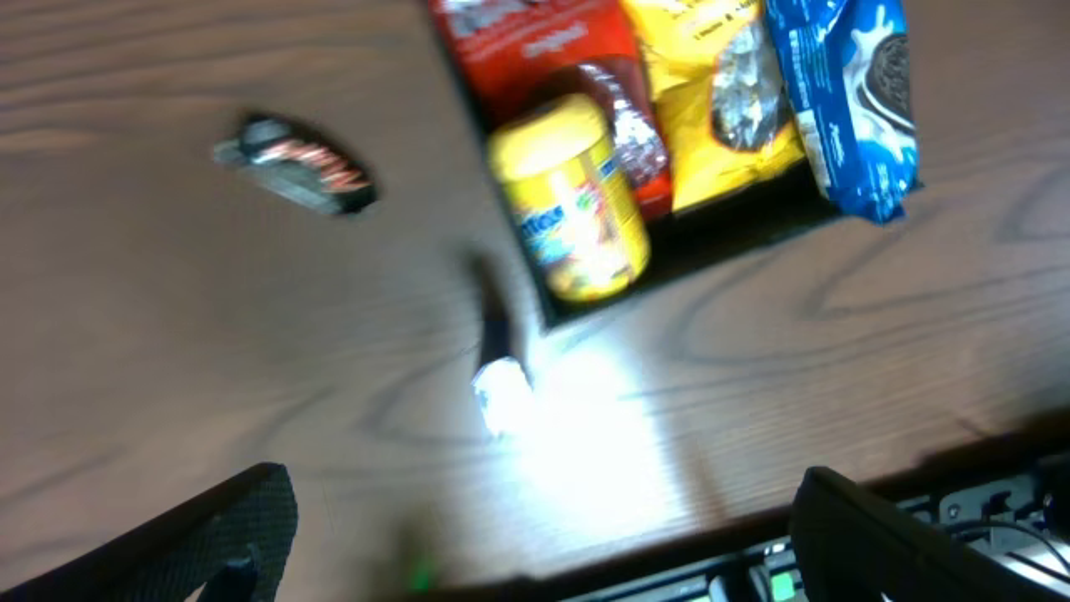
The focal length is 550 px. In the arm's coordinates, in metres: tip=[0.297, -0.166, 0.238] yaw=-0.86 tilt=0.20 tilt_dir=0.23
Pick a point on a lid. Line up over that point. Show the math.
Lid: at (547, 136)
Where the gripper would land: (499, 244)
Offset right in the image: about 0.020 m
Offset up in the image: about 0.063 m
Image right, in the arm's axes = (cos(yaw), sin(yaw)) = (cos(-0.86), sin(-0.86)) = (0.652, -0.758)
Image up, in the arm's axes = (-sin(yaw), cos(yaw)) = (0.758, 0.652)
Move = offset right * image right + offset up * image up = 0.020 * (0.652, -0.758) + 0.063 * (0.758, 0.652) = (0.061, 0.026) m
New position = tip + move = (0.297, -0.166) + (0.061, 0.026) = (0.358, -0.140) m
Length of the move = sqrt(0.061^2 + 0.026^2) = 0.066 m
Lined up before moving (within 0.02 m)? 0.066 >= 0.02, so no
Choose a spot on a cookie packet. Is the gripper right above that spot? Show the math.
Cookie packet: at (841, 35)
Where the gripper would land: (499, 244)
Offset right in the image: about 0.142 m
Offset up in the image: about 0.106 m
Image right, in the arm's axes = (cos(yaw), sin(yaw)) = (cos(-0.86), sin(-0.86)) = (0.652, -0.758)
Image up, in the arm's axes = (-sin(yaw), cos(yaw)) = (0.758, 0.652)
Move = offset right * image right + offset up * image up = 0.142 * (0.652, -0.758) + 0.106 * (0.758, 0.652) = (0.173, -0.039) m
New position = tip + move = (0.297, -0.166) + (0.173, -0.039) = (0.470, -0.205) m
Length of the move = sqrt(0.173^2 + (-0.039)^2) = 0.177 m
Lined up (within 0.02 m)? 0.177 >= 0.02, so no
